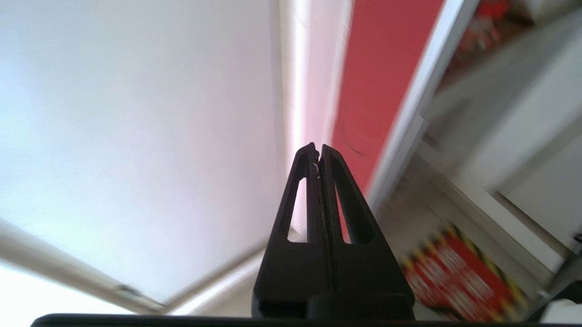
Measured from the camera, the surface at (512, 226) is 125.5 centimetres away.
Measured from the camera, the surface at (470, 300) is 122.8 centimetres away.
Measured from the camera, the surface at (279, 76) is 56.6 centimetres away.
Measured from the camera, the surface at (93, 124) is 41.5 centimetres away.
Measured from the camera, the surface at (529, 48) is 66.5 centimetres away.
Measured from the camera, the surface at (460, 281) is 127.1 centimetres away.
